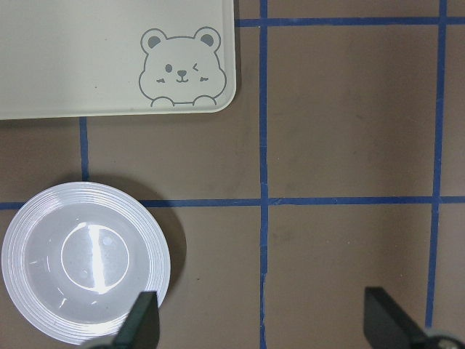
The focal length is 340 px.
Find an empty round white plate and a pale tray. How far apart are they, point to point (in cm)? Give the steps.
Empty round white plate: pixel (86, 262), depth ≈ 47.0 cm
Pale tray: pixel (110, 59), depth ≈ 44.4 cm
Difference across the image ≈ 27.7 cm
Depth difference = 47.0 - 44.4 = 2.6 cm
Straight-line distance = √(difference across the image² + depth difference²) = √(27.7² + 2.6²) = 27.8 cm
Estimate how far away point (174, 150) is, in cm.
45.9
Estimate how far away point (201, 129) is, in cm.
45.6
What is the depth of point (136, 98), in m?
0.450
